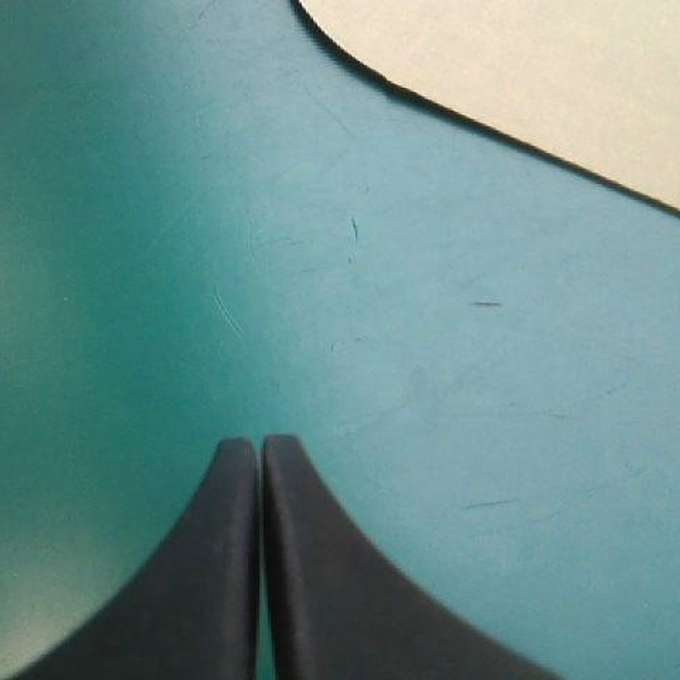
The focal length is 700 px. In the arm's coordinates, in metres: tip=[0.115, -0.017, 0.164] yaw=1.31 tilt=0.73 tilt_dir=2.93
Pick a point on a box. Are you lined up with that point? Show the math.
Box: at (570, 70)
Going straight down, the gripper lands at: (274, 529)
Error right in the image ≈ 0.115 m
Error up in the image ≈ 0.159 m
Image right, in the arm's axes = (cos(yaw), sin(yaw)) = (cos(1.31), sin(1.31)) = (0.258, 0.966)
Image up, in the arm's axes = (-sin(yaw), cos(yaw)) = (-0.966, 0.258)
Move = error right · image right + error up · image up = 0.115 · (0.258, 0.966) + 0.159 · (-0.966, 0.258) = (-0.124, 0.152) m
Target = tip + move = (0.115, -0.017) + (-0.124, 0.152) = (-0.009, 0.135) m
Length of the move = √((-0.124)² + 0.152²) = 0.196 m
Lined up (within 0.02 m)? 0.196 ≥ 0.02, so no
